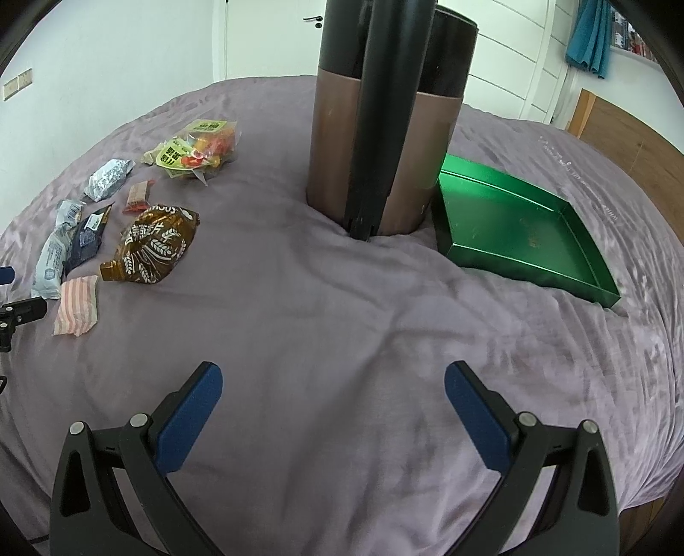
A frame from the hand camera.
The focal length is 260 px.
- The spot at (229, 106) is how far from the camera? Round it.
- 50 centimeters.
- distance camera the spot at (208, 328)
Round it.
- 17 centimeters.
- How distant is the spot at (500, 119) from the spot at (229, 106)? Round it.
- 86 centimeters.
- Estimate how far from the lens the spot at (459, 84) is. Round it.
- 15 centimeters.
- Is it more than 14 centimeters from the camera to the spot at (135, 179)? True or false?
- True.
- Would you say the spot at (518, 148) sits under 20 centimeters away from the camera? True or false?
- False.
